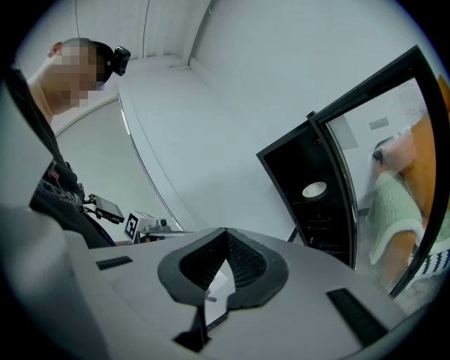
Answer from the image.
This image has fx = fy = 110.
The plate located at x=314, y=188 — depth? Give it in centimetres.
52.1 centimetres
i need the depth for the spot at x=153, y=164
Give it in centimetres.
66.6 centimetres
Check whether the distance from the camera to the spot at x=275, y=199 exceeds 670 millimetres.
yes
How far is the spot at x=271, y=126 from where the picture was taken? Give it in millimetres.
912 millimetres
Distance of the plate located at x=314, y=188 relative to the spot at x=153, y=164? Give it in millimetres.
1052 millimetres
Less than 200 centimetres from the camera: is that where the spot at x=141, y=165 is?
yes
